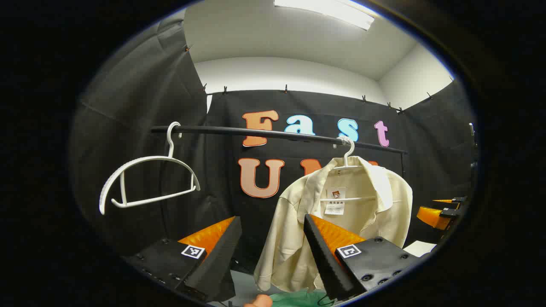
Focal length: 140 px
How far apart, point to point, are point (x=216, y=108) and the black rail near (x=277, y=134)?
A: 182.0 cm
B: 97.9 cm
-> B
Estimate depth: the black rail near (x=277, y=134).
A: 92.5 cm
B: 52.5 cm
C: 29.8 cm
D: 16.9 cm
-> C
How far from the camera would you say point (x=171, y=183) is?
A: 108.9 cm
B: 54.5 cm
-> B
point (x=177, y=72) further than 21 cm from cam
A: No
B: Yes
-> B
